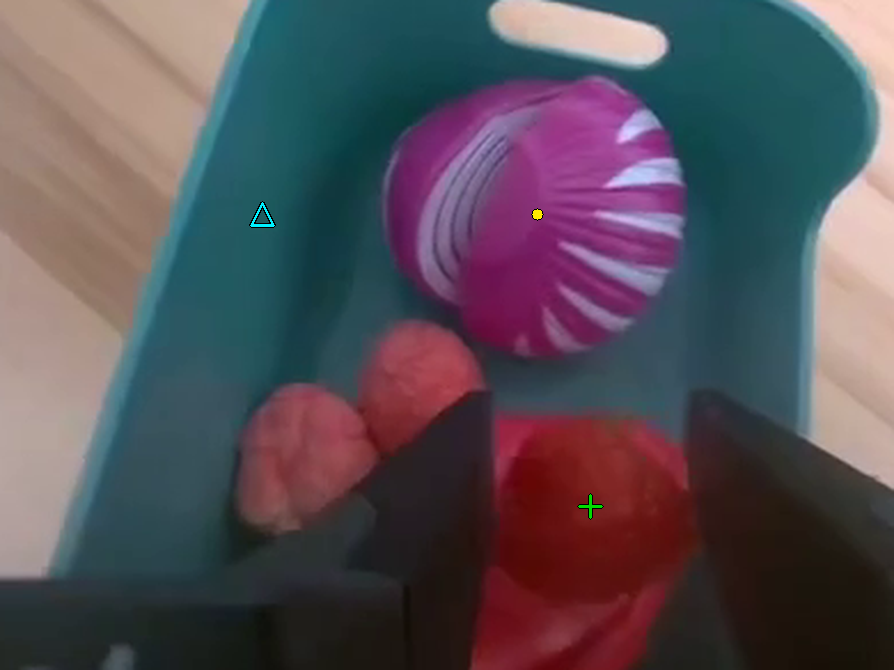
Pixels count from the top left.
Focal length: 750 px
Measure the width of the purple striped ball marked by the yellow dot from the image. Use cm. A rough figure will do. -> 6 cm or so.
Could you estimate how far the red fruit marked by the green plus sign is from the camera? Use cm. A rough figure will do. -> 10 cm or so.
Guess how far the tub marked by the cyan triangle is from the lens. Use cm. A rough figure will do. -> The tub marked by the cyan triangle sits about 13 cm away.
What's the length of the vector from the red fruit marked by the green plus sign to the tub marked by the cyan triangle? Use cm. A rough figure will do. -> Estimated: 8 cm.
